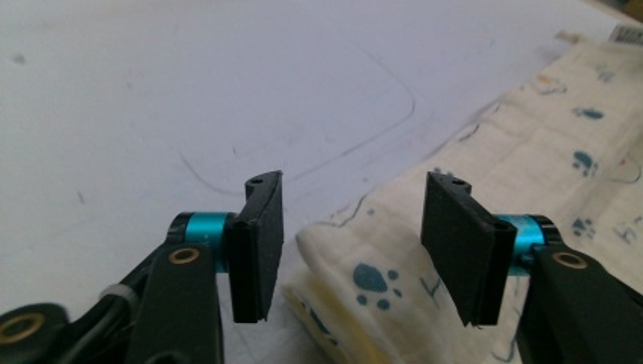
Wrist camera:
**Question:** Compute the depth of the surface at 405,202 in camera coordinates. Use inches. Digits only.
**Answer:** 4.8

**Question:** Compute the depth of the surface at 284,161 in camera coordinates. Use inches. Digits only.
**Answer:** 6.4

**Question:** Compute the depth of the surface at 84,47 in camera coordinates. Use inches. Digits only.
**Answer:** 7.4

**Question:** Compute the depth of the surface at 138,247 in camera coordinates. Use inches. Digits only.
**Answer:** 5.0

**Question:** Compute the depth of the surface at 458,120 in camera coordinates. Use inches. Digits only.
**Answer:** 8.1

**Question:** Compute the depth of the surface at 539,132 in camera coordinates. Use inches. Digits only.
**Answer:** 6.8

**Question:** Say the depth of the surface at 323,290. Use inches. Digits only.
**Answer:** 3.7

**Question:** I want to know how far the surface at 138,247 is from the surface at 458,120. Use inches. Digits only.
**Answer:** 7.4

